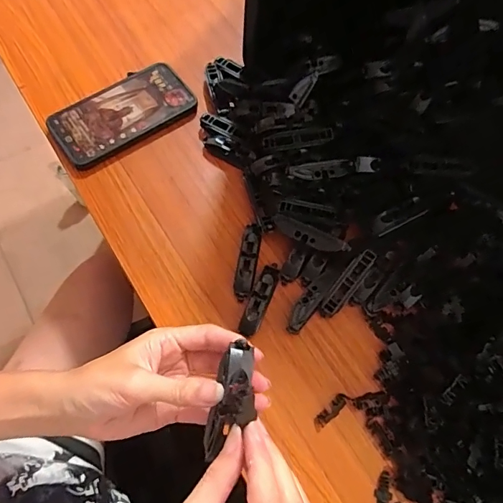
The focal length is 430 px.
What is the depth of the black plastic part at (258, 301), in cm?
41.3
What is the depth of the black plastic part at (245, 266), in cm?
42.9
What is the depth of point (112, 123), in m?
0.49
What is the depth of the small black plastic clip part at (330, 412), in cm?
38.2
